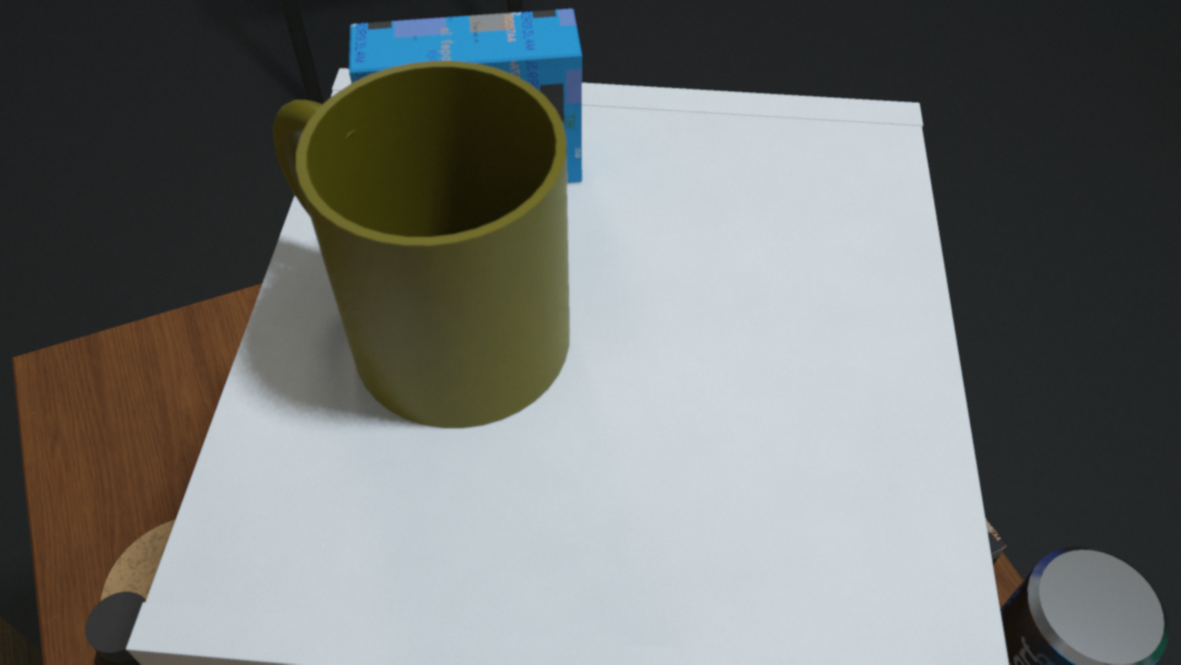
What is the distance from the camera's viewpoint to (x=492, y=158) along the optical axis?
1.149 ft

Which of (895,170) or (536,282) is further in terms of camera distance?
(895,170)

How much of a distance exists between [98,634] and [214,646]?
0.720 ft

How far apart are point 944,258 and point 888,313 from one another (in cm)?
137.9

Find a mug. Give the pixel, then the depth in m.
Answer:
[433,176], 0.359 m

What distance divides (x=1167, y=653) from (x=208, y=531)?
131.3 centimetres

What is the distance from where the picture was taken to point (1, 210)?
1731 millimetres

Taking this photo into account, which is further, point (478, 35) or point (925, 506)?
point (478, 35)

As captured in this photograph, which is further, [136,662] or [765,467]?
[136,662]

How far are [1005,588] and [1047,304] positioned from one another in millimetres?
1109

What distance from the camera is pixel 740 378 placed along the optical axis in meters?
0.36

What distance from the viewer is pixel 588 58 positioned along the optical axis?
198.3 centimetres

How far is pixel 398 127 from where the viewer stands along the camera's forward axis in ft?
1.11

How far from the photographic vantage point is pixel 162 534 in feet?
2.12

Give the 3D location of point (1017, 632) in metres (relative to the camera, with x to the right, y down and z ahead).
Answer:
(0.214, 0.150, 0.515)

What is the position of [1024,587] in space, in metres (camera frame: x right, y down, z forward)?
(0.217, 0.128, 0.513)

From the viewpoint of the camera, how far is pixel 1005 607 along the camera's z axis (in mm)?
538

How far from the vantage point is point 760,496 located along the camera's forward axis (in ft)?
1.10
